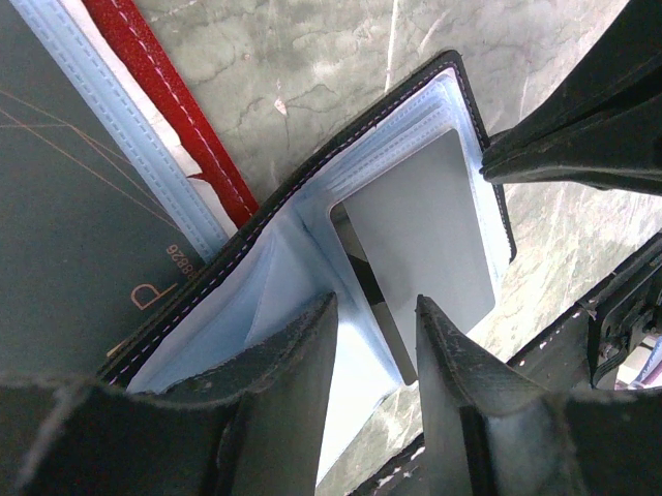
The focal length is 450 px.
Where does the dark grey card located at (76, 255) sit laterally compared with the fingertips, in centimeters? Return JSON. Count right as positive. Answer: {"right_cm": -6.1}
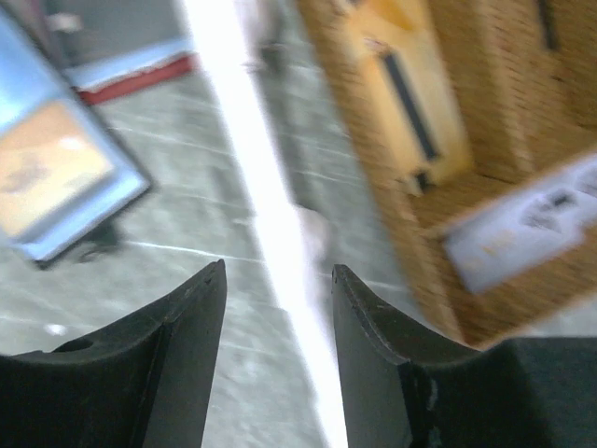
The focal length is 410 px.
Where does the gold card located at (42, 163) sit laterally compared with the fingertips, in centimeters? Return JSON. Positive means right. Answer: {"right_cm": -15.6}
